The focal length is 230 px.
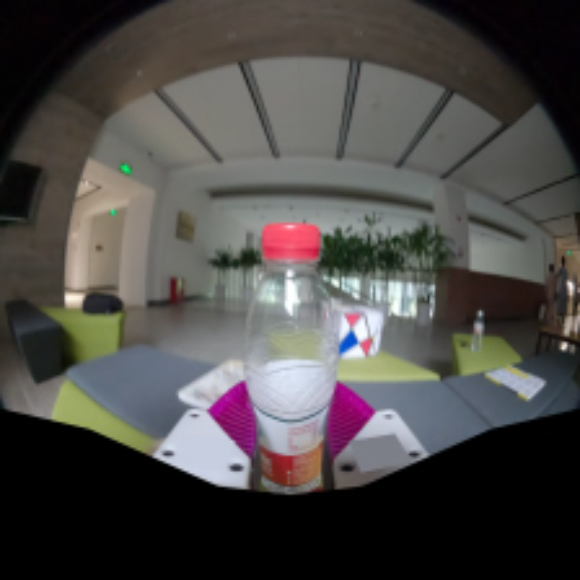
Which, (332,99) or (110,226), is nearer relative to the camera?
(332,99)

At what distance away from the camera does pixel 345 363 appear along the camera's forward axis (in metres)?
0.89

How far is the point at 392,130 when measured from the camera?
100.41 inches

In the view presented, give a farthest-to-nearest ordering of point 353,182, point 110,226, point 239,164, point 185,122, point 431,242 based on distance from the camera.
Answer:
point 110,226 → point 353,182 → point 239,164 → point 431,242 → point 185,122

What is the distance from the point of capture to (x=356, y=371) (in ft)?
2.62

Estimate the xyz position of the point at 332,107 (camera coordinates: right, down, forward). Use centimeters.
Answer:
(57.5, -246.8, 227.8)

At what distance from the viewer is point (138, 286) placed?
400.9 centimetres

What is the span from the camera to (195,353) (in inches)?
77.93

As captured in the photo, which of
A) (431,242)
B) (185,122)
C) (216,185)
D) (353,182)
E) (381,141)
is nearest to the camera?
(185,122)

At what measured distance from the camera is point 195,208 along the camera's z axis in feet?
17.96

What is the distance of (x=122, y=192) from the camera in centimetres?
359.3

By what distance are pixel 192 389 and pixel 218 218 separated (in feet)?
23.63

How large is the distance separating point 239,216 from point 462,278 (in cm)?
740.3

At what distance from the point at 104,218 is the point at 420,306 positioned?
9556mm

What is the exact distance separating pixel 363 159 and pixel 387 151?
0.56m

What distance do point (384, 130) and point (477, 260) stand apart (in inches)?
327.76

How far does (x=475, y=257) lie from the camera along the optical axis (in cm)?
729.5

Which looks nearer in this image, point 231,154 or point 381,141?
point 381,141

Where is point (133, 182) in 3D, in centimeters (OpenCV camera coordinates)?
(-305.8, -207.7, 321.6)

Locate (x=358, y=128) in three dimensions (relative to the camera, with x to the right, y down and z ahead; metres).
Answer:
(1.041, -2.457, 2.684)

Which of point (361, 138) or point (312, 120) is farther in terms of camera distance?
point (361, 138)

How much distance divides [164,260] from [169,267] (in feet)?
0.93

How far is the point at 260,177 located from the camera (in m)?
4.80
